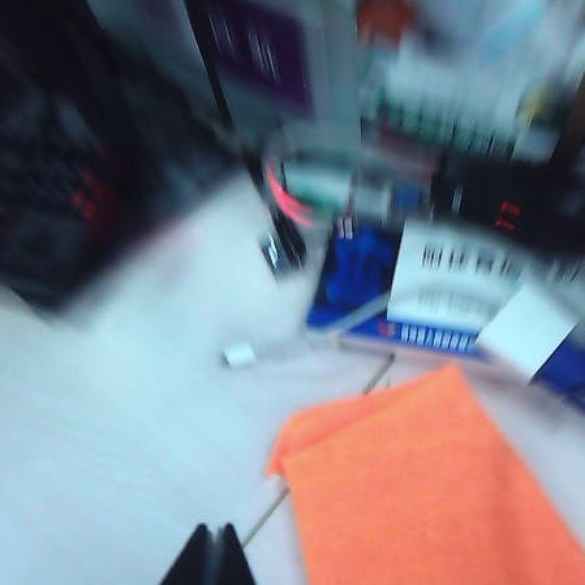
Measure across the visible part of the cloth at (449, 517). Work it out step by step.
Physical span ≈ 14.1 cm
Opposite edges: (306, 566), (539, 487)
Span in pixels = sqrt((539 - 306)^2 + (566 - 487)^2) = 246 px
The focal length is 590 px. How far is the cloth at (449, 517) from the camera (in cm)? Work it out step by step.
Distance from the camera = focal length * physical span / span in pixels = 590 * 14.1 / 246 = 33.8 cm
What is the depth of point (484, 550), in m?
0.326
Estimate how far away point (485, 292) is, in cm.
39.9
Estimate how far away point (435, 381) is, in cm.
36.8
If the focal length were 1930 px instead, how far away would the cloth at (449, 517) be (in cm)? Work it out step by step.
Distance from the camera = focal length * physical span / span in pixels = 1930 * 14.1 / 246 = 110.6 cm
